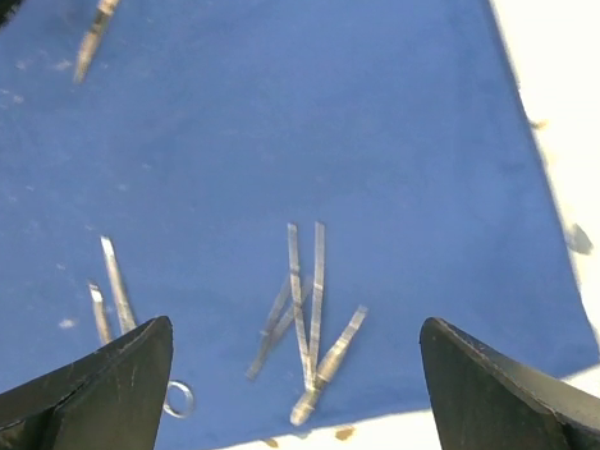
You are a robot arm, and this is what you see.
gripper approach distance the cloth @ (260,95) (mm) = 240
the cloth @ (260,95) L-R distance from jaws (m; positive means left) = +0.03
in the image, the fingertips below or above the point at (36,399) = above
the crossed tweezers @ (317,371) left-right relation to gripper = right
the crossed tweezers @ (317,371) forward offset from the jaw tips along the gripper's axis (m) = 0.10
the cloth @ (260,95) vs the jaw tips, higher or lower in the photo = higher
